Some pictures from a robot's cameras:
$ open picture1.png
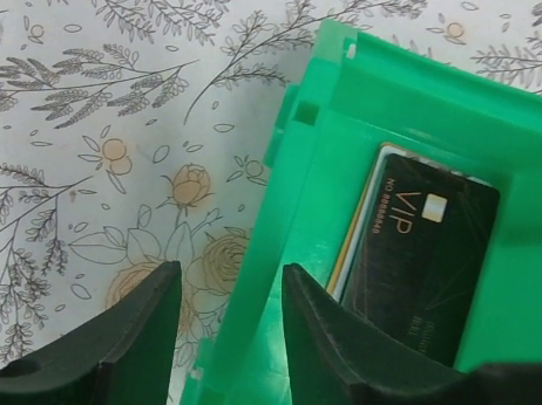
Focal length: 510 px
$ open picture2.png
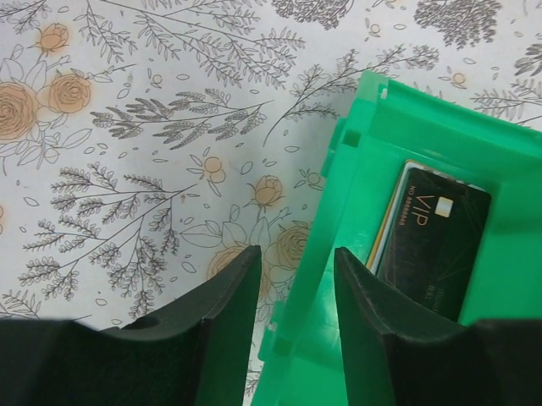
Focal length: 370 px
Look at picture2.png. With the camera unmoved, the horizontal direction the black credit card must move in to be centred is left.
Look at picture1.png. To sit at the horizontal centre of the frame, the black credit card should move left.
